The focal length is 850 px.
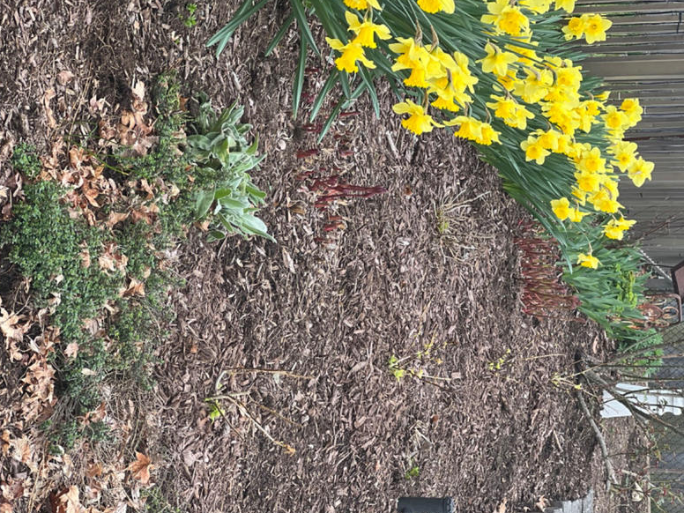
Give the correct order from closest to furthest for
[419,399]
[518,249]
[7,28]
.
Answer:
[7,28], [419,399], [518,249]

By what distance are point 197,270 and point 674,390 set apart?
13.1 ft

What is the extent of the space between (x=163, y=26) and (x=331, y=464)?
1582 millimetres

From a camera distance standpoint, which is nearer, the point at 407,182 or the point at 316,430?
the point at 316,430

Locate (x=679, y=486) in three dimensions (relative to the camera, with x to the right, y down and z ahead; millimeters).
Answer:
(2695, 1843, 6753)

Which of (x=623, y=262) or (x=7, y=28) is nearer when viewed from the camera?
(x=7, y=28)

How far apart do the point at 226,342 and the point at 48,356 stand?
634mm

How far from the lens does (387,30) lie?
2.16m

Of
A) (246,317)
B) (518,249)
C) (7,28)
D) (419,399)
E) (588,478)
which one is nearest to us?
(7,28)

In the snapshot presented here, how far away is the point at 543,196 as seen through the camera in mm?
3824

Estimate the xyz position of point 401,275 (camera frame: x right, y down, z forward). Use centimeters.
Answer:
(25, 8, 354)

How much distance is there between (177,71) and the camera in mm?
2490

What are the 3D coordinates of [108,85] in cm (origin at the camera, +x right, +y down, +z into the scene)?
(-63, -46, 231)

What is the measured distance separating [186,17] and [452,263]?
1876 millimetres

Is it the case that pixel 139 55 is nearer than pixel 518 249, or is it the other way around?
pixel 139 55

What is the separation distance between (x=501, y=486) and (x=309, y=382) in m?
1.68

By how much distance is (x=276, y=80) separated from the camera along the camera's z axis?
2864mm

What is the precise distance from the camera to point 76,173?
2173 millimetres

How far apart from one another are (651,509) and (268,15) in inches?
235

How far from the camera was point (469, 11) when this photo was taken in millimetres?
2914

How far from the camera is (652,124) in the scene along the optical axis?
4730mm

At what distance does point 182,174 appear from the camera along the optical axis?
2.41 m

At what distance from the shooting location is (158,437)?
2354 millimetres
